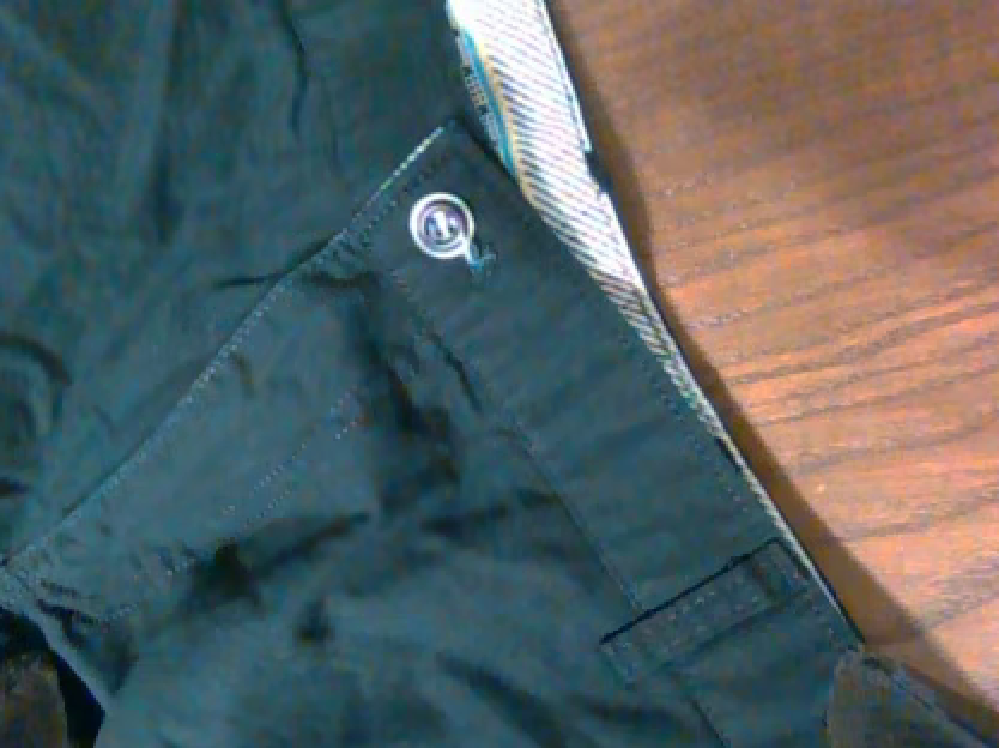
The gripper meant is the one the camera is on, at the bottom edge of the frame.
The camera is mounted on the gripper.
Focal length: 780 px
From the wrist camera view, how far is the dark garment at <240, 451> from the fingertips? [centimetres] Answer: 15.3
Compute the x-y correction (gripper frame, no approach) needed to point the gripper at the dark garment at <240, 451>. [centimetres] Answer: left 6.0 / down 3.2
